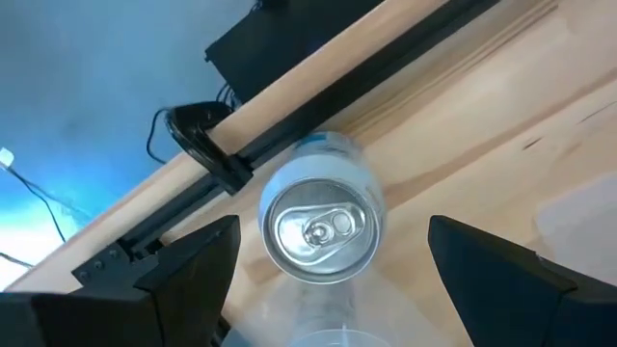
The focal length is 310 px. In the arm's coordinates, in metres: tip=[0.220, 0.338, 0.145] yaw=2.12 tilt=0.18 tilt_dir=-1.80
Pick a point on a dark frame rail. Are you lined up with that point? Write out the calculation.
Dark frame rail: pixel (288, 135)
Where the gripper would land: (342, 204)
Gap right in the picture ≈ -0.044 m
Gap up in the picture ≈ 0.021 m
Picture right, in the arm's axes = (cos(yaw), sin(yaw)) = (cos(2.12), sin(2.12)) = (-0.522, 0.853)
Picture up, in the arm's axes = (-sin(yaw), cos(yaw)) = (-0.853, -0.522)
Move = gap right × picture right + gap up × picture up = -0.044 × (-0.522, 0.853) + 0.021 × (-0.853, -0.522) = (0.005, -0.048) m
New position = tip + move = (0.220, 0.338) + (0.005, -0.048) = (0.225, 0.290) m
Distance to move = √(0.005² + (-0.048)²) = 0.048 m
Lined up (within 0.02 m)? 0.048 ≥ 0.02, so no
